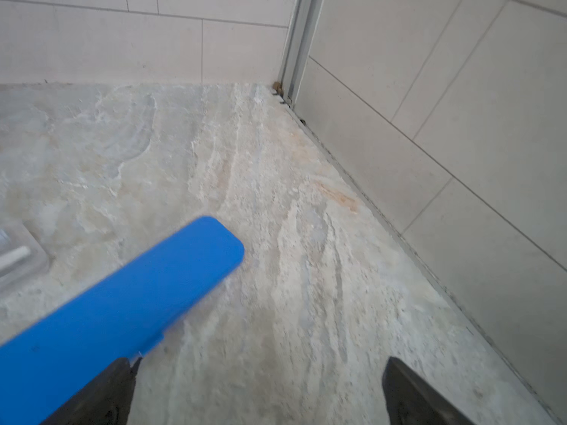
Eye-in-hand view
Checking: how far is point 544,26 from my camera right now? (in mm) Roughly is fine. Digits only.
216
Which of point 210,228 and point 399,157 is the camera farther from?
point 399,157
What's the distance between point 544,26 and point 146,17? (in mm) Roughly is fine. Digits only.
415
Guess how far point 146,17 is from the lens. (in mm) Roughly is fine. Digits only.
336
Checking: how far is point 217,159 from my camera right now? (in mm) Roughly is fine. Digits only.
286
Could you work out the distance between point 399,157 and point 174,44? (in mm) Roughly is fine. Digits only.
351
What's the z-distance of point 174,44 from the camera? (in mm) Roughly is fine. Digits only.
371
